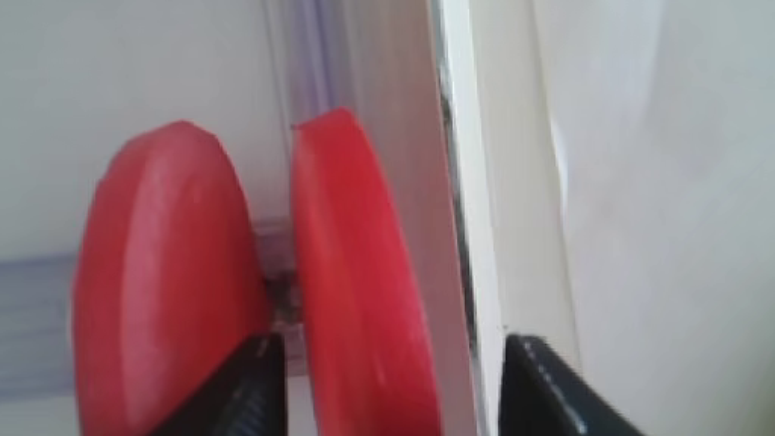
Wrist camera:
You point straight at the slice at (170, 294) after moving three centimetres to the left and two centimetres up.
